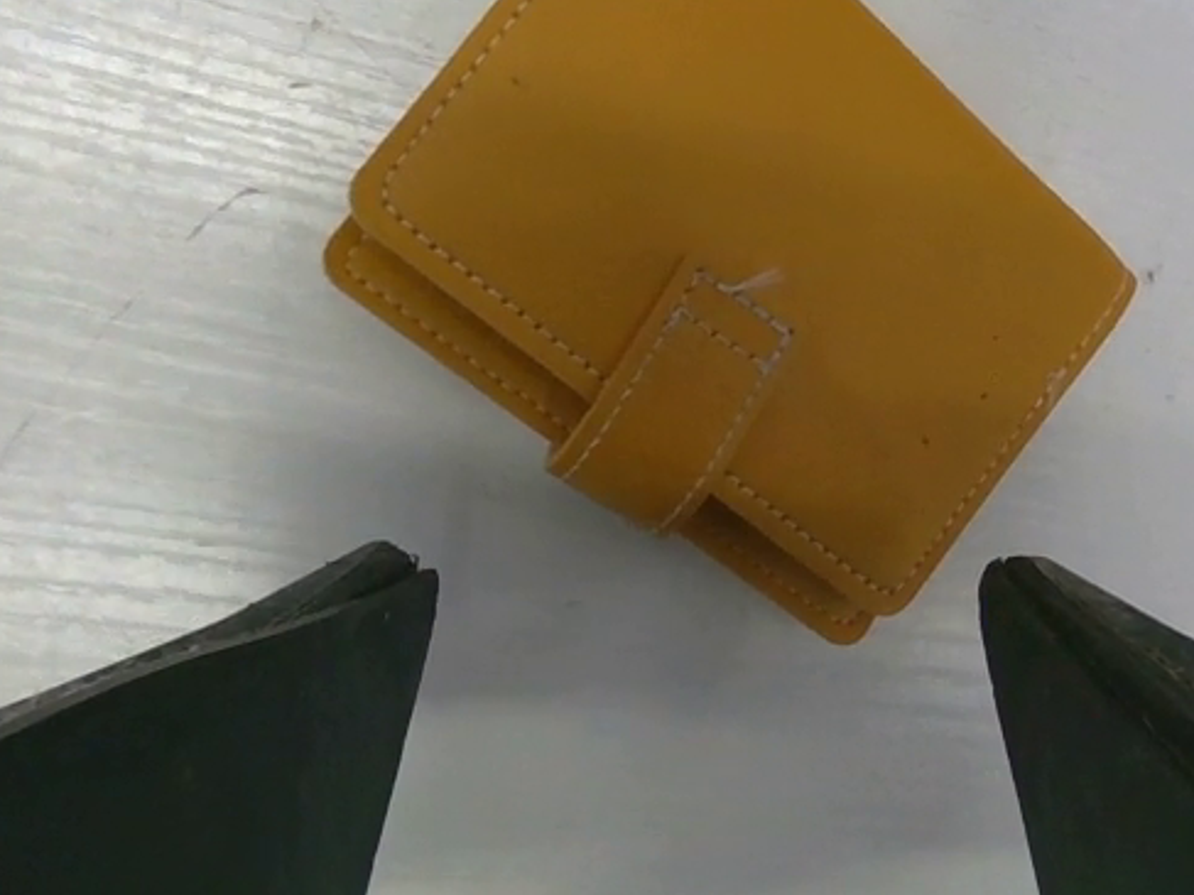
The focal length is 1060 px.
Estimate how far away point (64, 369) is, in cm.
15.3
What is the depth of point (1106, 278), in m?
0.173
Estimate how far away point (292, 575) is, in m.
0.166
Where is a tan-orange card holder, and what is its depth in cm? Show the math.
Position in the image: (702, 234)
Endpoints: (471, 37), (1004, 470)
Size in pixels = √((1004 − 471)² + (470 − 37)²) = 687 px
Actual size ≈ 10.4 cm
Depth = focal length × actual size ÷ size in pixels = 1060 × 10.4 ÷ 687 = 16.0 cm
